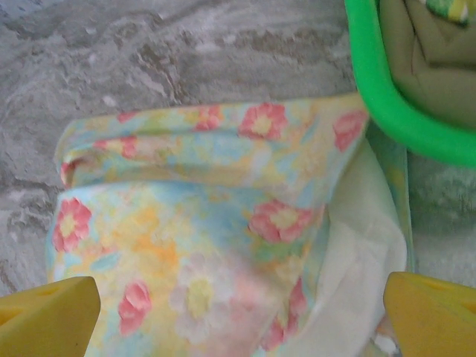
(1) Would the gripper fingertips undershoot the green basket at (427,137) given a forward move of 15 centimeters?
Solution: no
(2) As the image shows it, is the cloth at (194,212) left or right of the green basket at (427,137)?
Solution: left
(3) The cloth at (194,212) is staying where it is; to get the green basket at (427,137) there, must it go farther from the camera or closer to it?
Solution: farther
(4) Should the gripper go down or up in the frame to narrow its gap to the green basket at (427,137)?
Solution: up
